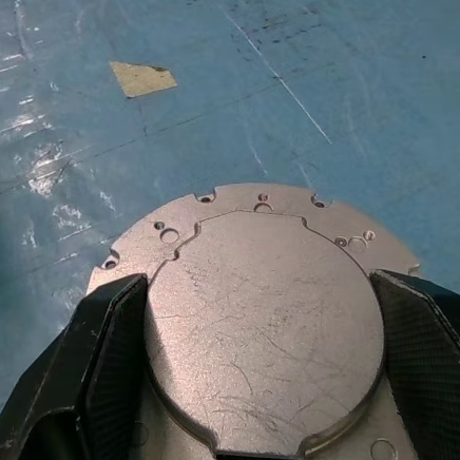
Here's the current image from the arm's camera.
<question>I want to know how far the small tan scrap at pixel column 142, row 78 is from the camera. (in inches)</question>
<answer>7.7 inches.</answer>
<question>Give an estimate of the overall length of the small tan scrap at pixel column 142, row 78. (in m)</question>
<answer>0.029 metres.</answer>
